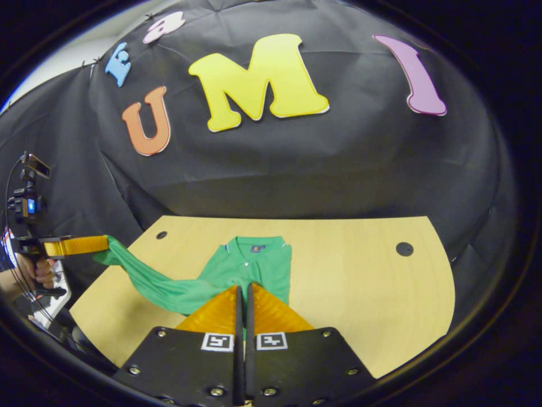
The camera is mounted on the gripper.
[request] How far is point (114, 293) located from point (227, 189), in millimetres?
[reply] 542 millimetres
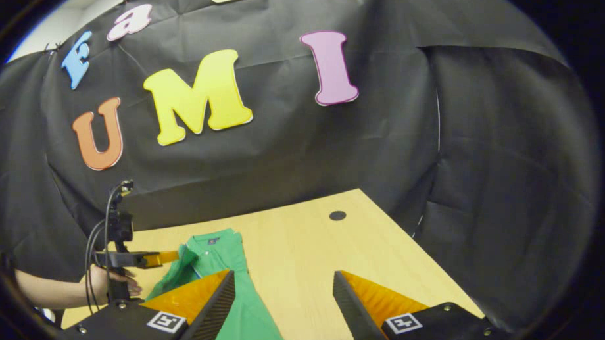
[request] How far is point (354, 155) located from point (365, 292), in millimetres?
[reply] 644 millimetres
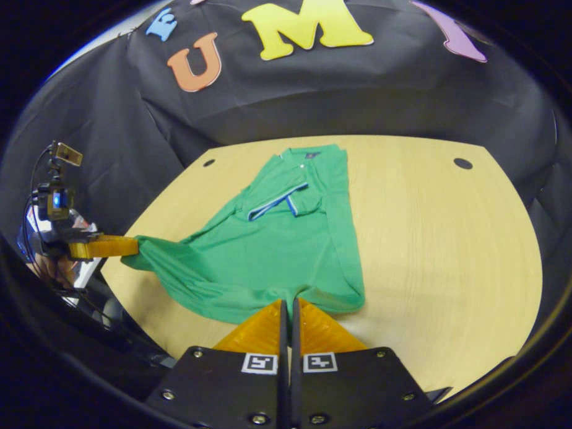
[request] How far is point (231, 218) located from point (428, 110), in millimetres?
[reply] 607 millimetres
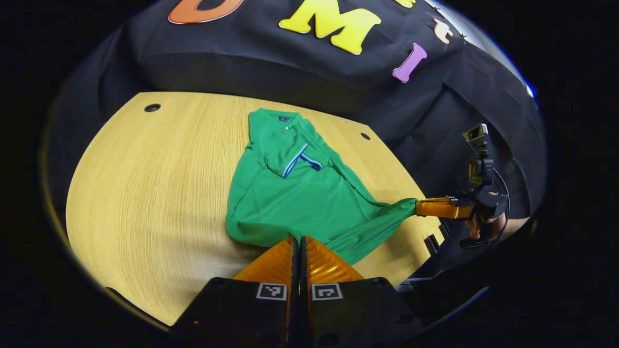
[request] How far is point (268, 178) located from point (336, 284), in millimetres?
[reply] 256 millimetres
